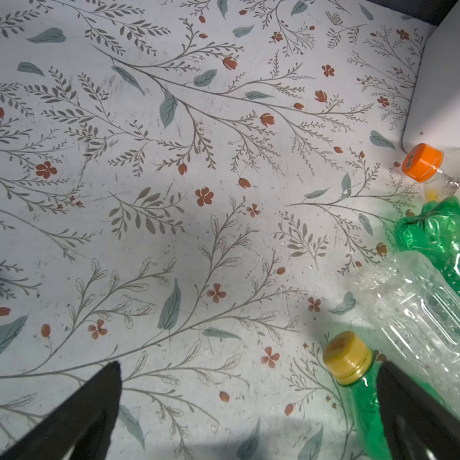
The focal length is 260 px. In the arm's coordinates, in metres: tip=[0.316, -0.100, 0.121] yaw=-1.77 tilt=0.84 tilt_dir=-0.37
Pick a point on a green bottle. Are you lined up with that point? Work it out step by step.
Green bottle: pixel (435, 234)
Spot straight below the gripper: (218, 356)
Gap right in the image ~ 0.169 m
Gap up in the image ~ 0.085 m
Image right, in the arm's axes = (cos(yaw), sin(yaw)) = (cos(-1.77), sin(-1.77)) = (-0.198, -0.980)
Image up, in the arm's axes = (-sin(yaw), cos(yaw)) = (0.980, -0.198)
Move = gap right * image right + gap up * image up = 0.169 * (-0.198, -0.980) + 0.085 * (0.980, -0.198) = (0.050, -0.182) m
Target = tip + move = (0.316, -0.100) + (0.050, -0.182) = (0.366, -0.282) m
Distance to move = sqrt(0.050**2 + (-0.182)**2) = 0.189 m
Lined up (within 0.02 m)? 0.189 >= 0.02, so no
